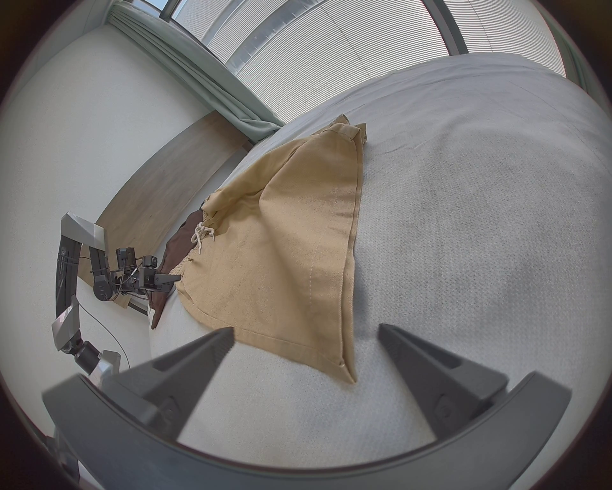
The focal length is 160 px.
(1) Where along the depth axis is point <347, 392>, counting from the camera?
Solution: 0.068m
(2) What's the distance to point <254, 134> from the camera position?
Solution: 1.104m
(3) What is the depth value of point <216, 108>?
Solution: 0.920m
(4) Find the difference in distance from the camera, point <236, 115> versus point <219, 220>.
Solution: 0.659m
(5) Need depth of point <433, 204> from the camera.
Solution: 0.095m
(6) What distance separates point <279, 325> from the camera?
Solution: 0.120m
